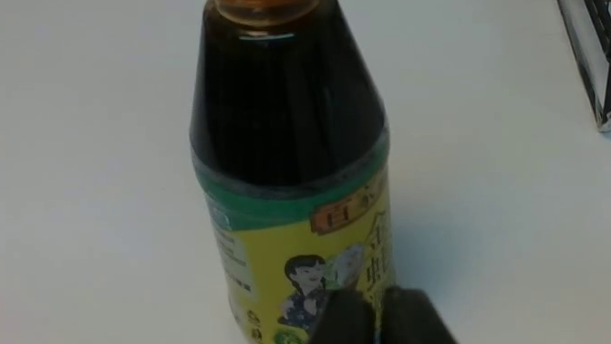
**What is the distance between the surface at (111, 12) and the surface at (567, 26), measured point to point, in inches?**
roughly 8.9 in

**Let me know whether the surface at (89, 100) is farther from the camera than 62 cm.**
No.

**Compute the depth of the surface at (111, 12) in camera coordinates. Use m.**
The depth is 0.425 m.

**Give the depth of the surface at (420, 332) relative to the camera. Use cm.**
Maybe 9.9 cm.

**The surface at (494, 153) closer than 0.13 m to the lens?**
No.

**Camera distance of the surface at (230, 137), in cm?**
18.6 cm, roughly.

